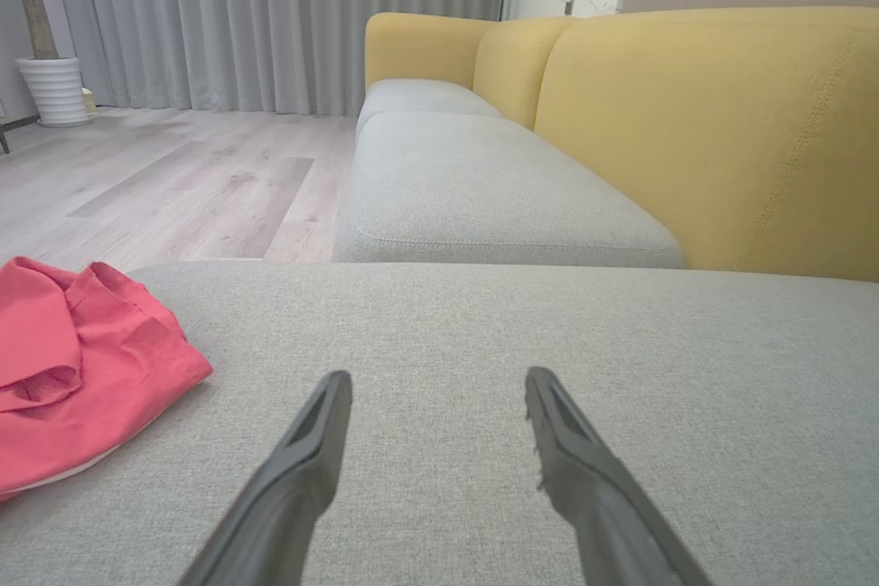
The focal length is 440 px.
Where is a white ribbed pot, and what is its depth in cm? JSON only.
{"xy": [51, 75], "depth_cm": 244.2}
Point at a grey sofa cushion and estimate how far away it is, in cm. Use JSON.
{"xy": [469, 192], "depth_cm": 73.4}
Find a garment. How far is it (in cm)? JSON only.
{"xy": [68, 359], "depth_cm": 25.3}
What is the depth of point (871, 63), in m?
0.514
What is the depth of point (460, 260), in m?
0.646
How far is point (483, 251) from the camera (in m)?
0.647
